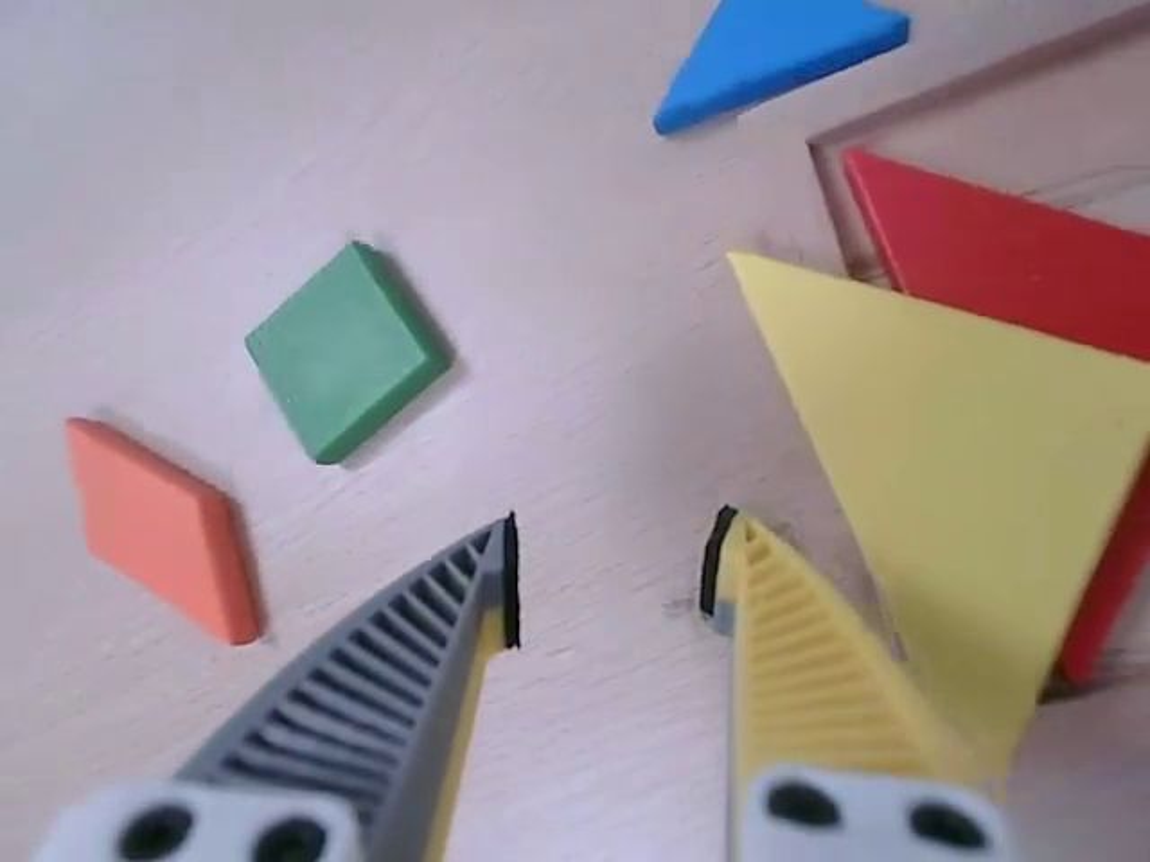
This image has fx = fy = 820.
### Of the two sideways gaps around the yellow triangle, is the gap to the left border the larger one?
Yes.

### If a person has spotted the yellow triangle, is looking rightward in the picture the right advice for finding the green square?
No.

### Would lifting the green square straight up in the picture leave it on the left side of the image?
Yes.

